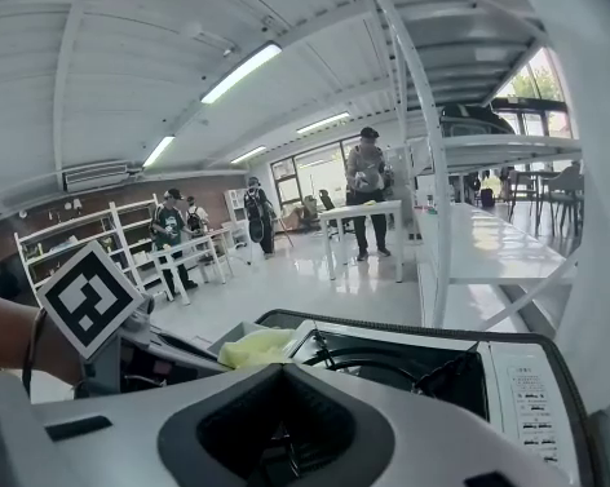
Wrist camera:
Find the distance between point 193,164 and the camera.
Point 193,164 sits about 461.2 centimetres away.
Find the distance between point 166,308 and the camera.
Point 166,308 sits about 225.1 centimetres away.
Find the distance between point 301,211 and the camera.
Point 301,211 sits about 491.5 centimetres away.
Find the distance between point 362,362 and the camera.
Point 362,362 sits about 18.5 centimetres away.
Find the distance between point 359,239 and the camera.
Point 359,239 sits about 274.0 centimetres away.
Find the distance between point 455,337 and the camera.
Point 455,337 sits about 28.3 centimetres away.
